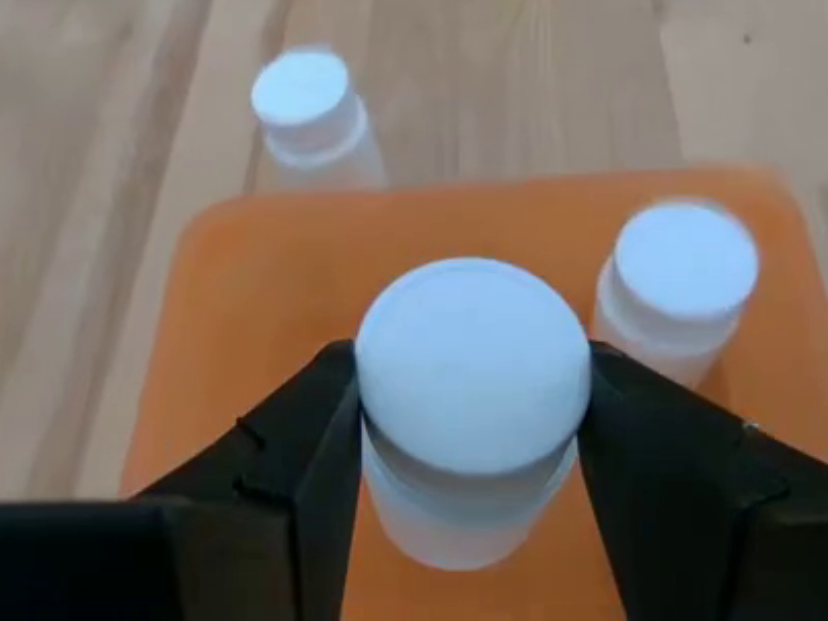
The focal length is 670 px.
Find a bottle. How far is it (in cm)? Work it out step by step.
Location: (307, 105)
Opposite edges: (266, 141), (363, 109)
Size in pixels = √((363 − 266)² + (141 − 109)²) = 102 px
Real size ≈ 3.7 cm
Depth = focal length × real size / size in pixels = 670 × 3.7 / 102 = 24.3 cm
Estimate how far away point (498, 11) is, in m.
0.336
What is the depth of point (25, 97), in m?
0.369
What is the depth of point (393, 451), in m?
0.098
